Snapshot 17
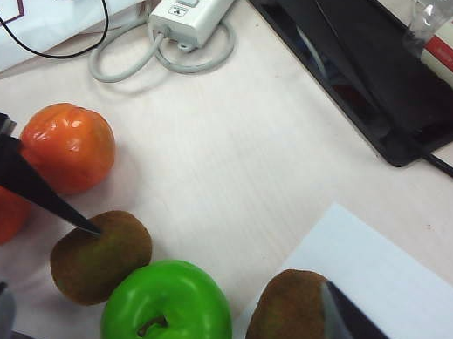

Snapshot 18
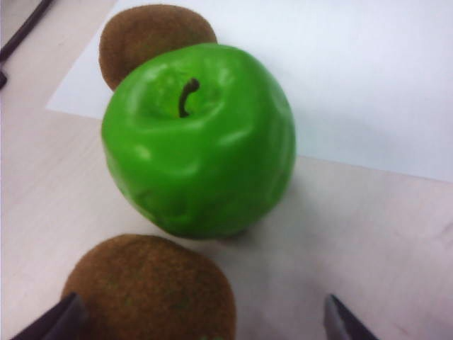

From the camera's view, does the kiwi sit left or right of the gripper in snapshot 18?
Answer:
Left.
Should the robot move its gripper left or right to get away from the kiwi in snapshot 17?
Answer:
Right.
